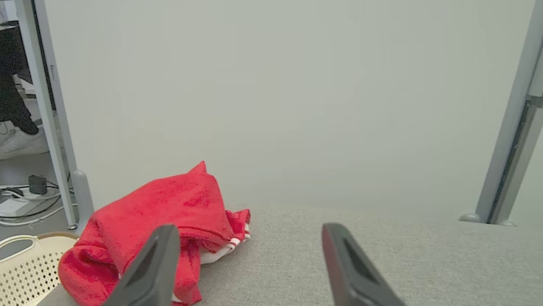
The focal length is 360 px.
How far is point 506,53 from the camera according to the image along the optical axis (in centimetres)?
67.1

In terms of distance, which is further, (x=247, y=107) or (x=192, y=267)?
(x=247, y=107)

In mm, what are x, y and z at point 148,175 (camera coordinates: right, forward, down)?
(-308, 897, 56)

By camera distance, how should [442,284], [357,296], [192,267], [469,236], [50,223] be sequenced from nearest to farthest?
[357,296] → [192,267] → [442,284] → [469,236] → [50,223]

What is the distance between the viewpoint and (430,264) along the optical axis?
35.3cm

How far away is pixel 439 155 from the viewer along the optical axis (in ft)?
2.440

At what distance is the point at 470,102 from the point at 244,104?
44.0cm

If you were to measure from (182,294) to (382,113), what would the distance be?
588 millimetres

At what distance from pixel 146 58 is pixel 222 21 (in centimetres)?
19.0

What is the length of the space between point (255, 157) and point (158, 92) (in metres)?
0.261

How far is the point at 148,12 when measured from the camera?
0.781m

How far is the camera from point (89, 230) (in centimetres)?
32.3

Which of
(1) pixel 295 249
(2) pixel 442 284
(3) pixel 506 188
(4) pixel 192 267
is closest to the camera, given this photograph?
(4) pixel 192 267

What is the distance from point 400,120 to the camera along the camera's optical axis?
2.429 feet

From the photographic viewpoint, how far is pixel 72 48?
2.754 feet

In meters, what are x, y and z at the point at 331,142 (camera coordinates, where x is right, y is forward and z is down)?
(0.126, 0.782, -0.021)

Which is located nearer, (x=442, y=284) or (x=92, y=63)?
(x=442, y=284)

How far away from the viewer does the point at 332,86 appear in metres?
0.750

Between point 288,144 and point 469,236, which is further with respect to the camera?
point 288,144

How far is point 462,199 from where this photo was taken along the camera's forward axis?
29.92 inches

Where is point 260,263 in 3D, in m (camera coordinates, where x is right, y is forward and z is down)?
(-0.011, 0.353, 0.111)

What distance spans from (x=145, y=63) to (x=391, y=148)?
55.6cm

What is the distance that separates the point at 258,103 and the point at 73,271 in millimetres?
555
